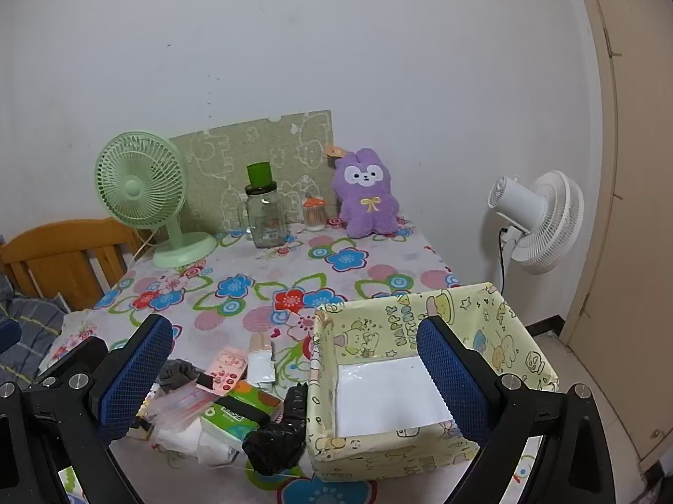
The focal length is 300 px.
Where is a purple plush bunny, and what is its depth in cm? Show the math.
Position in the image: (362, 178)
Edges: (340, 199), (390, 188)
Span in pixels = √((390 - 340)² + (199 - 188)²) = 51 px
True span ≈ 11.8 cm
Distance = focal length × true span / span in pixels = 300 × 11.8 / 51 = 69.4 cm
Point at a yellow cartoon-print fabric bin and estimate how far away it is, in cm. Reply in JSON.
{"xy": [353, 332], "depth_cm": 29.4}
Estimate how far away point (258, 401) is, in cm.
26.7
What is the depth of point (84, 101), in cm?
66.2
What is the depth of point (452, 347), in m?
0.084
